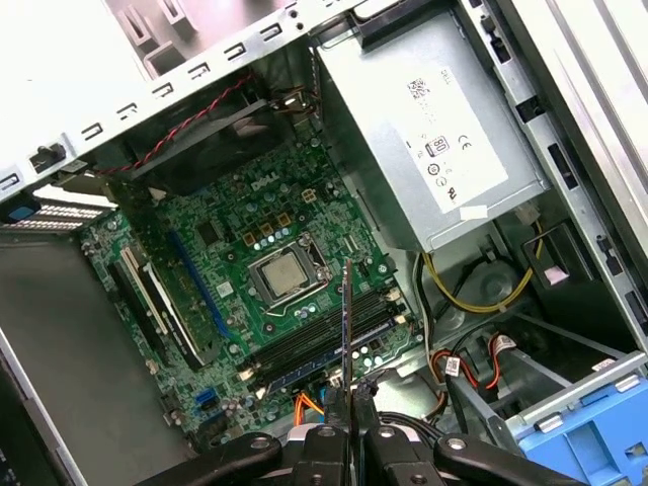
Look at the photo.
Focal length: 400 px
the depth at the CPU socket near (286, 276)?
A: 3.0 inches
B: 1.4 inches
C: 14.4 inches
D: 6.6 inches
C
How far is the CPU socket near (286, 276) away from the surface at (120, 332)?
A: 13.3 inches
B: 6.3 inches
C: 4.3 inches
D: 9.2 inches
B
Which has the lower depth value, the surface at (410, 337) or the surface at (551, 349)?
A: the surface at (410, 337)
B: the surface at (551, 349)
B
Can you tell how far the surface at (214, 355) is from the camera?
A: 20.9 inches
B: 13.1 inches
B
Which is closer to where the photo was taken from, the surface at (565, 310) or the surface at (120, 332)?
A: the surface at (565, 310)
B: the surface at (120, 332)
A
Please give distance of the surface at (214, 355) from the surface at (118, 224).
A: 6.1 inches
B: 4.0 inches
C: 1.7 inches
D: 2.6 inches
A
